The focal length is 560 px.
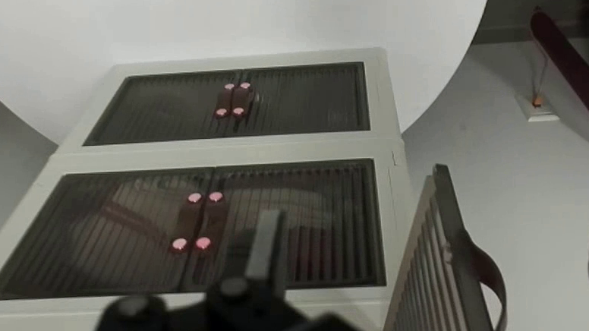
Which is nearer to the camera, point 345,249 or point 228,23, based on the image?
point 345,249

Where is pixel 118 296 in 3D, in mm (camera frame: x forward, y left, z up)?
(571, 176, -132)

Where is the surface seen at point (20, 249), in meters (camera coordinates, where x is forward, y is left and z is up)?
(0.658, 0.310, -0.096)

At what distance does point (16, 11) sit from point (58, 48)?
86 mm

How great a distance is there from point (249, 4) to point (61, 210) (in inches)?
17.82

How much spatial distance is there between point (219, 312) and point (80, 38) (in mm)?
996

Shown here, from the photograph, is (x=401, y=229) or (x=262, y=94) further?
(x=262, y=94)

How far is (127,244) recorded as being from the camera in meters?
0.641

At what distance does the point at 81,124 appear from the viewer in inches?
34.68

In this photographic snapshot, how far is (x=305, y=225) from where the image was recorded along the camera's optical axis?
0.618 metres

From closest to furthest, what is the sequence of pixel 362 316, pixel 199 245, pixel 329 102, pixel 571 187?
pixel 362 316 < pixel 199 245 < pixel 329 102 < pixel 571 187

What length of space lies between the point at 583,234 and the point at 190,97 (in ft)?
2.323

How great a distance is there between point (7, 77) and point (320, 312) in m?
0.834

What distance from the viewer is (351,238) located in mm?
589

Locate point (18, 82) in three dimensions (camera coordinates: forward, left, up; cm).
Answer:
(106.5, 50.5, 15.3)

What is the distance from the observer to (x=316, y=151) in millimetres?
722

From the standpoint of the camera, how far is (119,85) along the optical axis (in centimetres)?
97.3

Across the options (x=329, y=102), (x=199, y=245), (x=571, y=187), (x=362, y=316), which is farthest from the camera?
(x=571, y=187)

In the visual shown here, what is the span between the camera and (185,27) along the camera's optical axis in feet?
3.203

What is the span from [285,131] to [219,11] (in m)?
0.285

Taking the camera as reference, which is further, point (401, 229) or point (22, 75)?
point (22, 75)

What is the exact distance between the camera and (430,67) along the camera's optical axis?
971mm

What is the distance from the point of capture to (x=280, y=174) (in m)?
0.704
